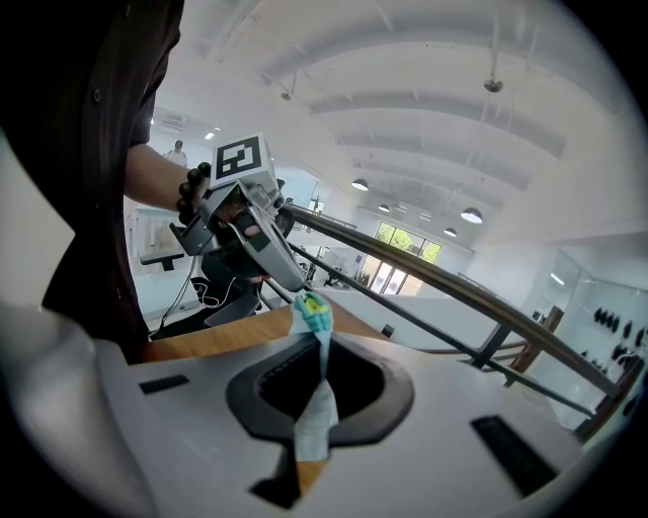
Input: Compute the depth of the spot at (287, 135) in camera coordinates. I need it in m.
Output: 3.634 m.
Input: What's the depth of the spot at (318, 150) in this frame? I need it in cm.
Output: 445.5 cm.
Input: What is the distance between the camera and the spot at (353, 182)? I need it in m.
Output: 4.086 m.
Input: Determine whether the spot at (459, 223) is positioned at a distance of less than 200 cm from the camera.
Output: No.
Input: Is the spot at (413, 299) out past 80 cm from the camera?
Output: Yes.
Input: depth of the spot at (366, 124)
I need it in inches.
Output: 123.0 in.
